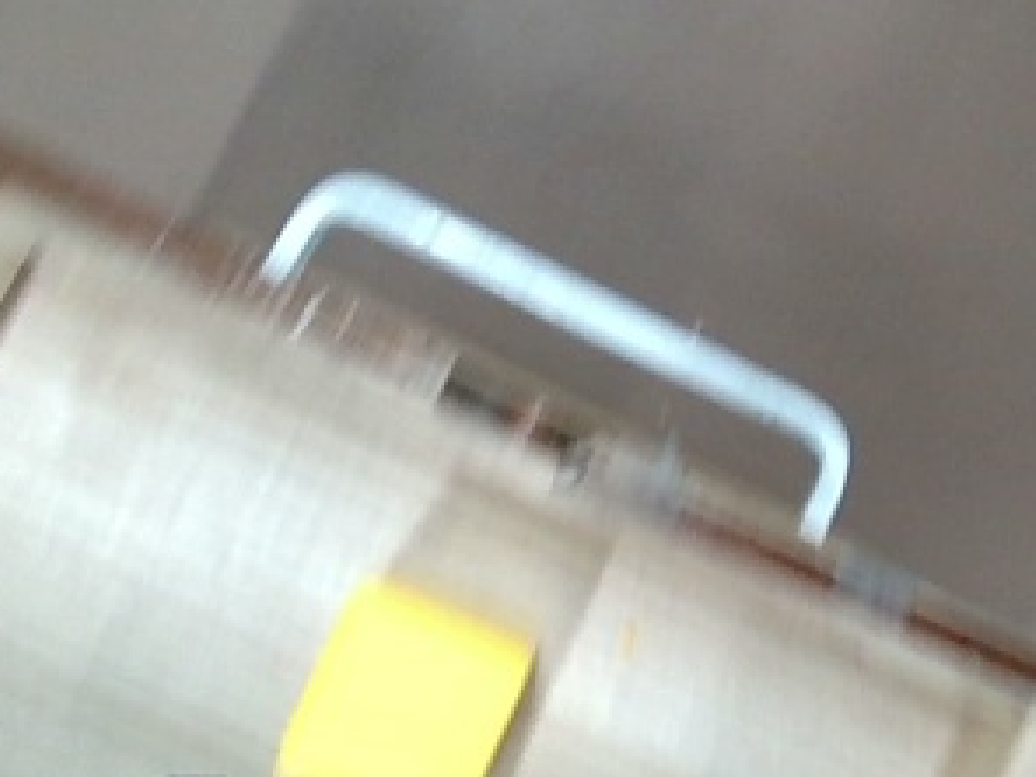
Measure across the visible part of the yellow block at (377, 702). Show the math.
Physical size ≈ 5.3 cm
Opposite edges: (314, 675), (494, 753)
Size in the image = √((494 - 314)² + (753 - 675)²) = 196 px
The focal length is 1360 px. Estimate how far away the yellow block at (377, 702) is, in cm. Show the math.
Distance = focal length × physical size / size in the image = 1360 × 5.3 / 196 = 36.8 cm
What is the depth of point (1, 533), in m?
0.374
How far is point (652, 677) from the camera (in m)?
0.387
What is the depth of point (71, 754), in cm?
37.2
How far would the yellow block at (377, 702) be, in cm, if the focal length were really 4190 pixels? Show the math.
Distance = focal length × physical size / size in the image = 4190 × 5.3 / 196 = 113.3 cm
